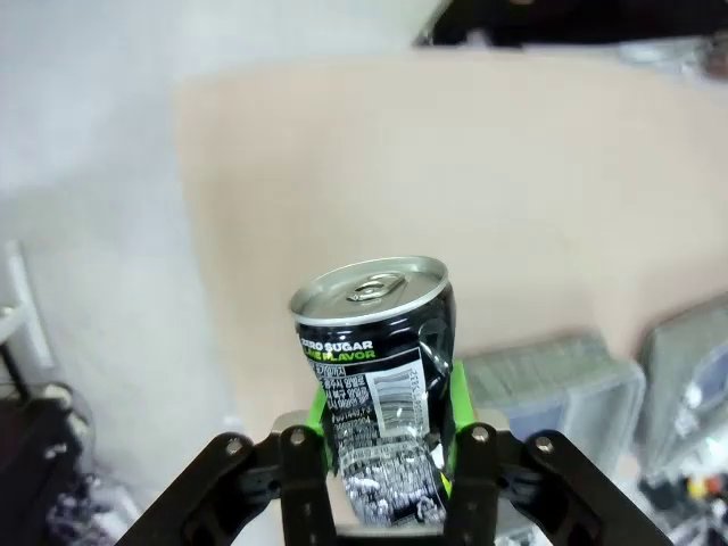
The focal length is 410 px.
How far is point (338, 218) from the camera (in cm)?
31.5
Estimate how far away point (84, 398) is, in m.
1.27
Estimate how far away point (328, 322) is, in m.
0.11
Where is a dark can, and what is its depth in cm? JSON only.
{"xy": [375, 321], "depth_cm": 11.0}
